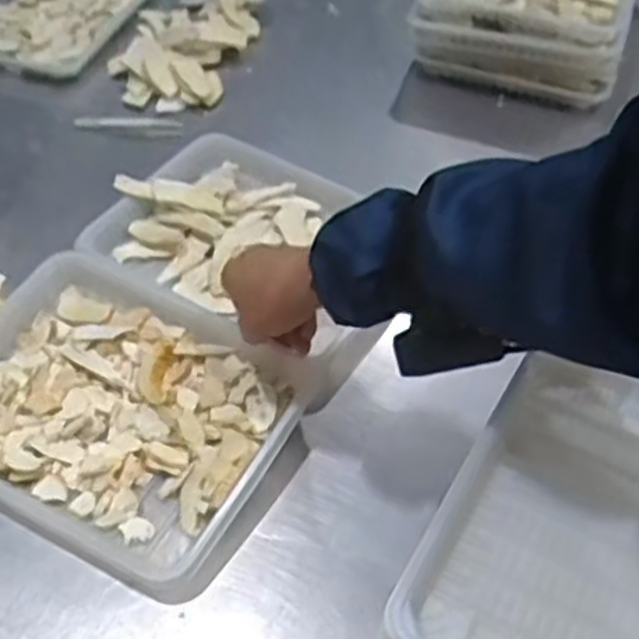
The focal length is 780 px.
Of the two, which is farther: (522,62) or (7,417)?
(522,62)

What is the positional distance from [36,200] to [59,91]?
0.559 feet

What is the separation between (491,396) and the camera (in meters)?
0.621

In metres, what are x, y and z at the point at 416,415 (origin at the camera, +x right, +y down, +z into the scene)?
(0.079, 0.078, 0.623)

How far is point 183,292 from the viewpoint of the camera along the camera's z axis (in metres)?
0.692

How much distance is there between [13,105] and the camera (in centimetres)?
89.2

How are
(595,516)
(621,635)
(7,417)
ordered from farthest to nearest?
(7,417) > (595,516) > (621,635)

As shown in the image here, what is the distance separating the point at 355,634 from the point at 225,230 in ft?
1.249

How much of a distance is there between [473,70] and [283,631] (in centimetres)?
66.8

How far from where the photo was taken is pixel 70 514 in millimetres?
561

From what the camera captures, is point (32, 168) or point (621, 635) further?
point (32, 168)

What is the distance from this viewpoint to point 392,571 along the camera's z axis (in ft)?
1.773

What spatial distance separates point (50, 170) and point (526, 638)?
0.647 metres

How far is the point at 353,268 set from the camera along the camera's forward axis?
17.98 inches

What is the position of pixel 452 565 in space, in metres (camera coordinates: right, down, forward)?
(0.071, 0.132, 0.401)

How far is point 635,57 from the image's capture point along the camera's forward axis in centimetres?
98.0

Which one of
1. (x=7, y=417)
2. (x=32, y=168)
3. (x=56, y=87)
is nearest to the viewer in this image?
(x=7, y=417)

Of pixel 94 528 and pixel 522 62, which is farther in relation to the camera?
pixel 522 62

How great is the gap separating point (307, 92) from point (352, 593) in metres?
0.602

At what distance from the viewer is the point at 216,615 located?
51.6cm

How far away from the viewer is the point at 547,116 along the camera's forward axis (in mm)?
922

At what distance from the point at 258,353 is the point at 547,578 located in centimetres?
30.2

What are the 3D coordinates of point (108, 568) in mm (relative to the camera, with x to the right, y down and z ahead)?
(-145, 172, 532)
